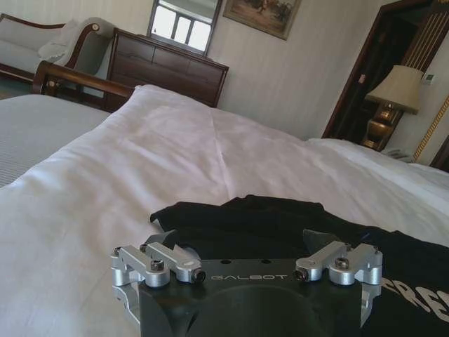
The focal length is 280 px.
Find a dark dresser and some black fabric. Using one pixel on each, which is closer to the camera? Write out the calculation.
Dark dresser: pixel (142, 60), depth ~ 270.4 cm
Black fabric: pixel (251, 227), depth ~ 35.9 cm
Depths: 35.9 < 270.4
Closer: black fabric
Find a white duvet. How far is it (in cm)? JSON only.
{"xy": [167, 149], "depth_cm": 59.6}
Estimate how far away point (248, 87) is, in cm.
338.6
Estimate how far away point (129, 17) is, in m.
2.958
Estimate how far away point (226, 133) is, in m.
0.911
